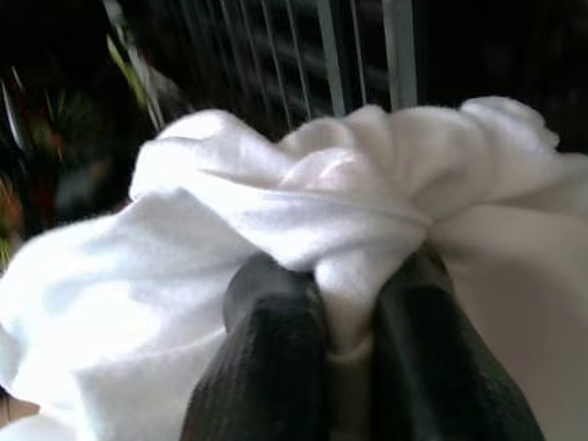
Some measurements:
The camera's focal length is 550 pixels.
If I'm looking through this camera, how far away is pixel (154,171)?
0.099 m
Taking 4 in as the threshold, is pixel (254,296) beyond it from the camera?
no
